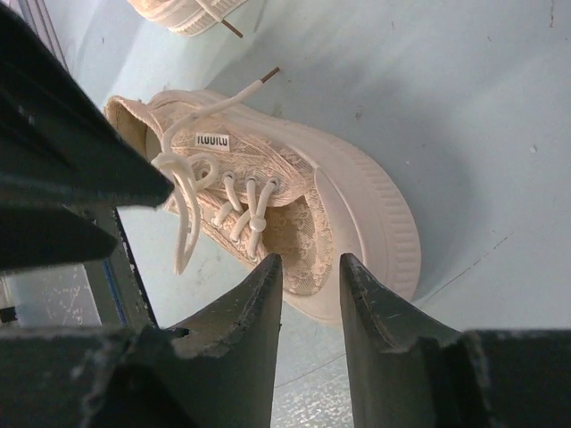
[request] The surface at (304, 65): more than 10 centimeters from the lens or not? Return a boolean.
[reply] True
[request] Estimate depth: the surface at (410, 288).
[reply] 20 centimeters
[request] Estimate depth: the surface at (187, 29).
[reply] 33 centimeters
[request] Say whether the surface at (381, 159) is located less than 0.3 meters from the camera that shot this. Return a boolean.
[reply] True
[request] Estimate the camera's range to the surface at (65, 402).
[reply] 3 centimeters
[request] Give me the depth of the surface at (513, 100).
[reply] 18 centimeters
